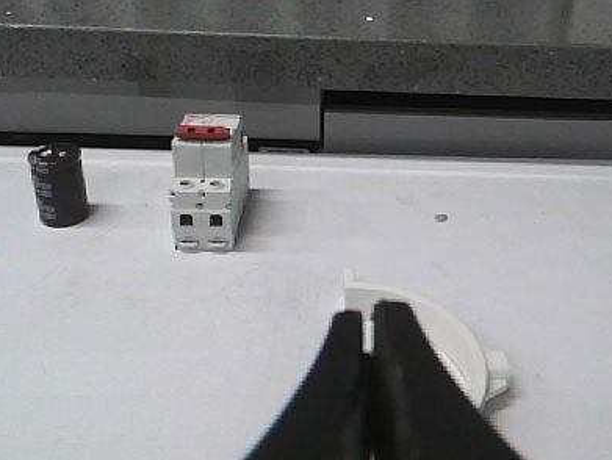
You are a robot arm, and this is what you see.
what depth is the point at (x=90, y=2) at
59.1 centimetres

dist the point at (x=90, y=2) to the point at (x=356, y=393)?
56.3 centimetres

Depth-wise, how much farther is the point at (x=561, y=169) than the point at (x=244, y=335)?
15.6 centimetres

